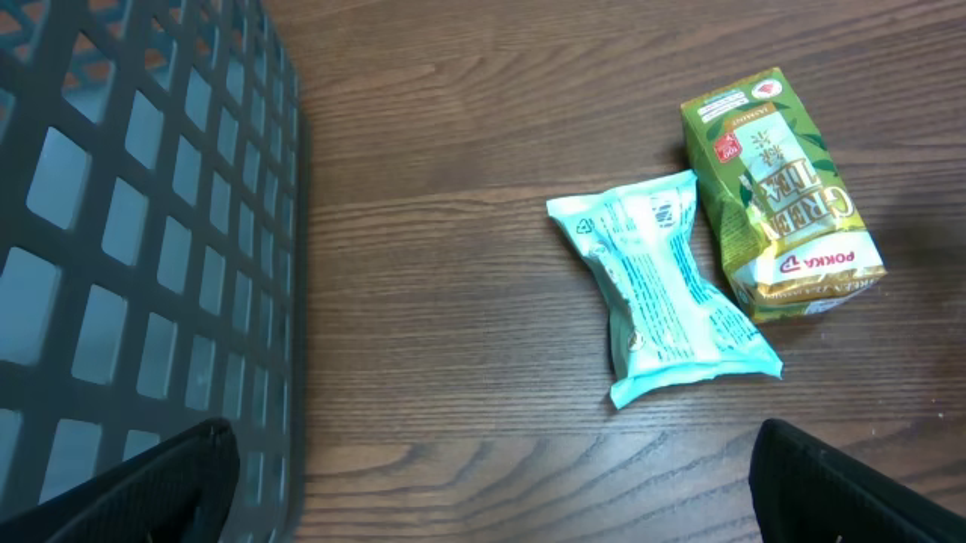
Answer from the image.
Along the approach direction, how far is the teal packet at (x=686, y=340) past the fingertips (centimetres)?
About 12.8 centimetres, forward only.
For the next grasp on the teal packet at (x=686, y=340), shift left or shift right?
Should be right.
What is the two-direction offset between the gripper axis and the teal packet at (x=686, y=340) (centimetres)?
It's 9.8 centimetres to the right and 6.2 centimetres down in the gripper's frame.
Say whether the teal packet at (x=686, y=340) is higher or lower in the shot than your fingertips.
In the shot, the teal packet at (x=686, y=340) appears higher than the fingertips.
